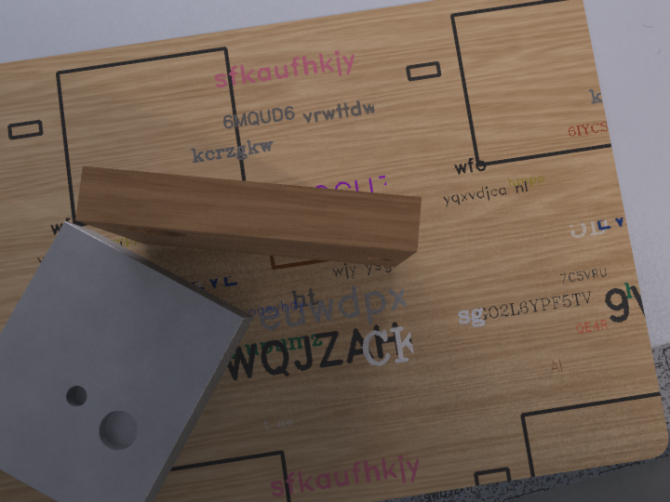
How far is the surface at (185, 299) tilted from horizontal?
0°
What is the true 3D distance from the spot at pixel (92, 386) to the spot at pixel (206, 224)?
17 centimetres
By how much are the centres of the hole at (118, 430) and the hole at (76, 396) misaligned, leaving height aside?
4 centimetres
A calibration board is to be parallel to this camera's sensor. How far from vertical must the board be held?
85°
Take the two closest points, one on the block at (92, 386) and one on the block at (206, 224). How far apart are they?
1 centimetre
